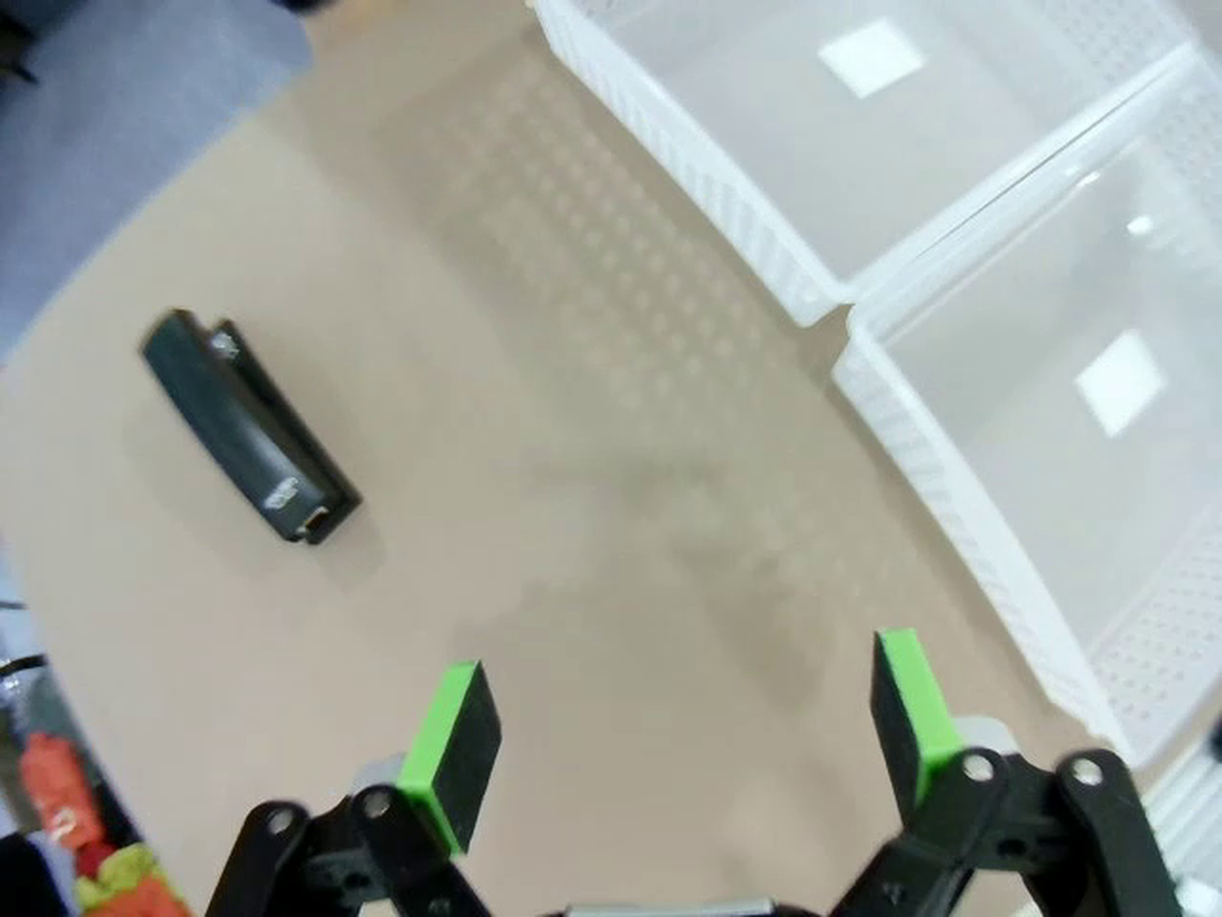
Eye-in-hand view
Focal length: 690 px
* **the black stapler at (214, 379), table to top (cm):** 6
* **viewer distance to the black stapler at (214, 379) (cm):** 25
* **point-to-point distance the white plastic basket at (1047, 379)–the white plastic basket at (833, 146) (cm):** 15
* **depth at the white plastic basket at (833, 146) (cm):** 29
